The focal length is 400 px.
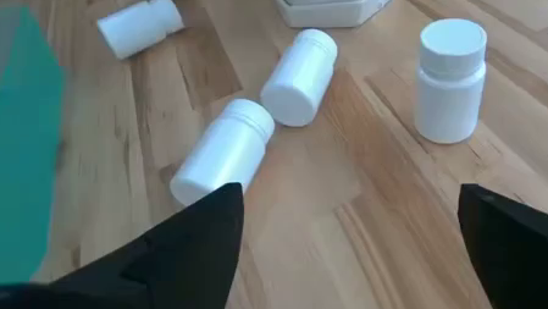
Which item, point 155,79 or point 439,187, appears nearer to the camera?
point 439,187

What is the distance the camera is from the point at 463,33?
8.04 inches

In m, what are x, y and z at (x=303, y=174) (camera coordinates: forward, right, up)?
(0.258, 0.020, -0.012)

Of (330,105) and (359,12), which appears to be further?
(359,12)

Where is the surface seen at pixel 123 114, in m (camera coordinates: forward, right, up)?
(0.343, -0.123, 0.034)

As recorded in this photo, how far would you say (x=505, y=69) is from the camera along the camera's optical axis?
275 millimetres

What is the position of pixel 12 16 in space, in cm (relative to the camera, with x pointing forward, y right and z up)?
(36.8, -23.0, 12.3)

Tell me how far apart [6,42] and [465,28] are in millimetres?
390

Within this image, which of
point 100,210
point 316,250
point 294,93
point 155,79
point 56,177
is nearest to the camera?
point 316,250

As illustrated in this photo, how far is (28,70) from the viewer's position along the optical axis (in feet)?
1.07

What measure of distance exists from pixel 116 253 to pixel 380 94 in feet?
0.82

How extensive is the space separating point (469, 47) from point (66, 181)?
286mm

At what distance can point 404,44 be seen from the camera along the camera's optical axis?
31.9 cm

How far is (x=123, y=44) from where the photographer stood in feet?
1.23

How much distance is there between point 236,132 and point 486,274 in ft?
0.58

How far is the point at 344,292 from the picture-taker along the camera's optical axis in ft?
0.67

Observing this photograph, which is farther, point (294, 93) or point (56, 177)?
point (56, 177)

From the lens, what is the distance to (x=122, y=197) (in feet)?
0.93

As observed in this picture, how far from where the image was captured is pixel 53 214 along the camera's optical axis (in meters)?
0.29

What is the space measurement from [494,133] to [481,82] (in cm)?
5.0

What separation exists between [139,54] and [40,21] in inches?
7.45

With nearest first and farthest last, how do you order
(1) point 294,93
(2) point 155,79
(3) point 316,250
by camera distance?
1. (3) point 316,250
2. (1) point 294,93
3. (2) point 155,79

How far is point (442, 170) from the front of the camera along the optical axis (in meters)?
0.23
